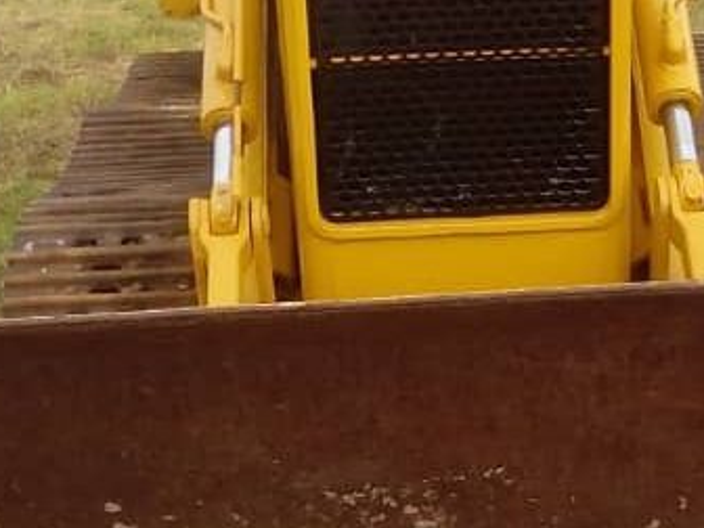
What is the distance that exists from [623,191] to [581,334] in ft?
2.58

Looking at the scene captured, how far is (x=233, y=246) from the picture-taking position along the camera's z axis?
341 centimetres

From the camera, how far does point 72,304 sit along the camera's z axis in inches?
162

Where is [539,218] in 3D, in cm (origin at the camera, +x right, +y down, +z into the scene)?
(37, -9, 354)

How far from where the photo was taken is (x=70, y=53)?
11291mm

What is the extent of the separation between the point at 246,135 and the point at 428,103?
1.29 ft

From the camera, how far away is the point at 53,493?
9.82ft

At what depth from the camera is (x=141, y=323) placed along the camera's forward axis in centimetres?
282

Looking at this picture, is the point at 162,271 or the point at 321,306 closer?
the point at 321,306

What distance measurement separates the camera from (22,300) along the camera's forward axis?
4.12 meters

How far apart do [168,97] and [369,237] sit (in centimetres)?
255

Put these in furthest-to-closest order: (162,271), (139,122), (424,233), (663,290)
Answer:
(139,122), (162,271), (424,233), (663,290)

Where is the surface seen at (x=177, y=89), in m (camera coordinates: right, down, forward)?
(-0.57, -0.57, 6.05)

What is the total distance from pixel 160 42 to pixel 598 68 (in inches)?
326

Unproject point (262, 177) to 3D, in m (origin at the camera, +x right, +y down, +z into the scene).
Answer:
(-0.18, -0.17, 3.67)

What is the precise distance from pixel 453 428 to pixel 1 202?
516 centimetres

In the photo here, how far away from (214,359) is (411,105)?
0.80 meters

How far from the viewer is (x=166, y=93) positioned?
6.04 m

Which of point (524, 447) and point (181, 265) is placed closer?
point (524, 447)

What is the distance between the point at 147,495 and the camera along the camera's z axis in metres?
2.99

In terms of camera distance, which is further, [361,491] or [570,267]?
[570,267]

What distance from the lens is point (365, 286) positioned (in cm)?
360

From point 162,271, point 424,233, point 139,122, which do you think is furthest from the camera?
point 139,122
